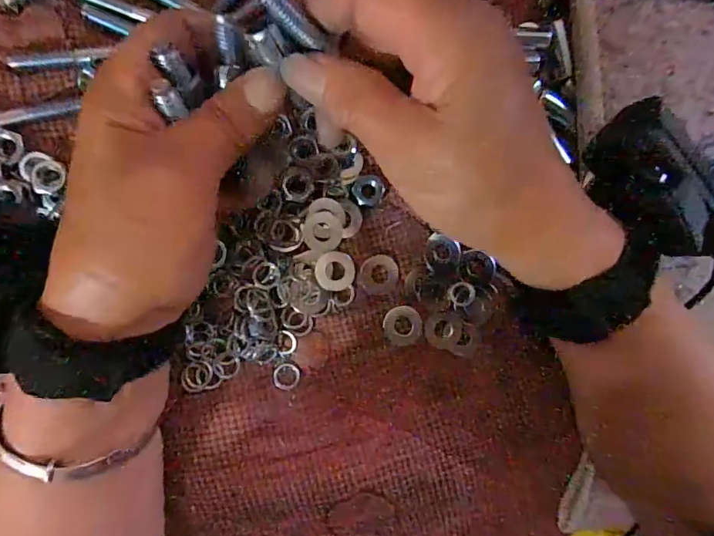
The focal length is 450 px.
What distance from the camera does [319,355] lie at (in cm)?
24.3

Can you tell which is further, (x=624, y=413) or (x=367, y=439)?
(x=624, y=413)

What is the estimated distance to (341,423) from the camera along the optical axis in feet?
0.798

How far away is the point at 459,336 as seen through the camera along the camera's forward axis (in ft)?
0.818

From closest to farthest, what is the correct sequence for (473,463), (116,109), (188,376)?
(116,109)
(188,376)
(473,463)

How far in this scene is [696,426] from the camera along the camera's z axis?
24.7 cm

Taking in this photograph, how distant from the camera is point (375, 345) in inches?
9.58

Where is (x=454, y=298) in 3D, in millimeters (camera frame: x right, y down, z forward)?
(54, 17, 249)

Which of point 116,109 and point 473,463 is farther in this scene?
point 473,463

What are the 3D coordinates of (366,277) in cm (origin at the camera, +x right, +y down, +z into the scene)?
(0.5, 0.5, 24.3)

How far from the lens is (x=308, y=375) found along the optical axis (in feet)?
0.799

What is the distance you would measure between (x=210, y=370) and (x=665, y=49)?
0.297 metres

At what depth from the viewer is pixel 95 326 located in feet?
0.521

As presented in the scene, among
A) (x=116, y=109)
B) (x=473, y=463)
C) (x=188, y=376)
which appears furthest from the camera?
(x=473, y=463)

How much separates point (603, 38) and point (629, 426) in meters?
0.223

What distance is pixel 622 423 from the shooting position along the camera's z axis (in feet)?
0.882

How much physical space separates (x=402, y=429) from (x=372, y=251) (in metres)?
0.100

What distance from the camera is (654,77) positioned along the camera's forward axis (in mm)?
242

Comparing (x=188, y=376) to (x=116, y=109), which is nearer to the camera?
(x=116, y=109)

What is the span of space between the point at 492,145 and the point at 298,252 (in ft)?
0.378

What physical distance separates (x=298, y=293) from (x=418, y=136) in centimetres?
11.0

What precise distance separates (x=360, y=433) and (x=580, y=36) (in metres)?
0.249

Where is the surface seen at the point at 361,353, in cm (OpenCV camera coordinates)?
(0.2, 4.7, 24.4)
